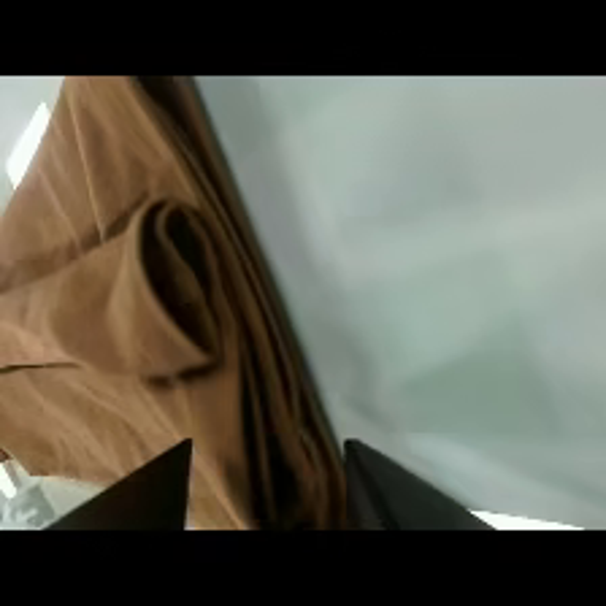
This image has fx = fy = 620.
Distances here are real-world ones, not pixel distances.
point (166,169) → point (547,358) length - 125 millimetres.
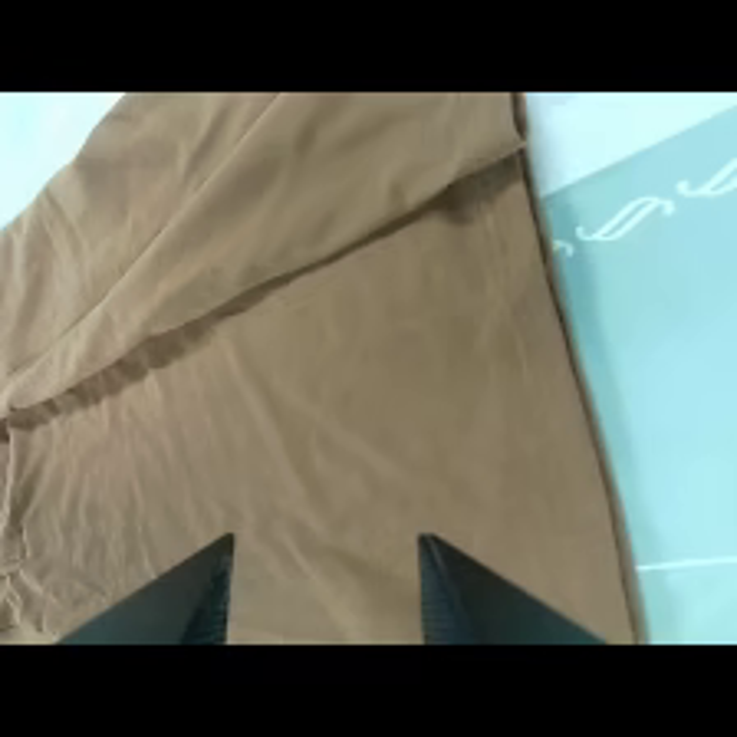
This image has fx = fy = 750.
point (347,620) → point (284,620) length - 44 millimetres.
